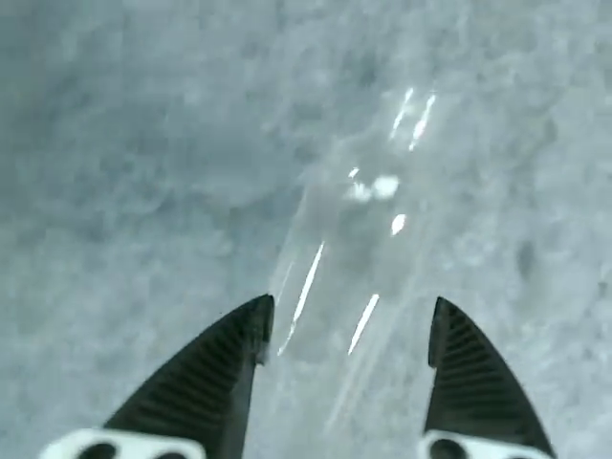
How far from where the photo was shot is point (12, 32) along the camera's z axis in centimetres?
13.3

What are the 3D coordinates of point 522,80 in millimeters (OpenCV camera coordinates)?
(64, -47, 135)

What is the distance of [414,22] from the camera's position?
0.428ft

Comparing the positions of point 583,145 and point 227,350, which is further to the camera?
point 583,145

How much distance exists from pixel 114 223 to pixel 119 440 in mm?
99

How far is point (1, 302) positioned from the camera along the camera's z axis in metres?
0.16

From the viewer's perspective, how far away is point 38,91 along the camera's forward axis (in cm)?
13.9

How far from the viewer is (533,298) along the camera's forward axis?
16.0cm

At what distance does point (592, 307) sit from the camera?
0.526ft

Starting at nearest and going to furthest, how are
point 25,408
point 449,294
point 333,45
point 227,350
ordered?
1. point 227,350
2. point 333,45
3. point 449,294
4. point 25,408

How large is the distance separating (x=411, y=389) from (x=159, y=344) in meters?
0.10

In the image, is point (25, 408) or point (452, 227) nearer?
point (452, 227)

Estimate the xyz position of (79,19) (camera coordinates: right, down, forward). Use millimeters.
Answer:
(-72, -64, 132)

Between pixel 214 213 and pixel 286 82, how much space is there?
0.05 metres

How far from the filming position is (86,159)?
0.477ft

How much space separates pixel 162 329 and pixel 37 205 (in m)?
0.06

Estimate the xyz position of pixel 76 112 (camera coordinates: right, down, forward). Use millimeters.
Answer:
(-78, -38, 141)

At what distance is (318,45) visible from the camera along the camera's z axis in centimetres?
13.3

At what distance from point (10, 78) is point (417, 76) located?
13.0cm

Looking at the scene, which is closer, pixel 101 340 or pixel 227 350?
pixel 227 350

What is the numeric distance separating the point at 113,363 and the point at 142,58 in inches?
4.60

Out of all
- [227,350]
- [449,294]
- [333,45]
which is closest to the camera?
[227,350]

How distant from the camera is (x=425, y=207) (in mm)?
149
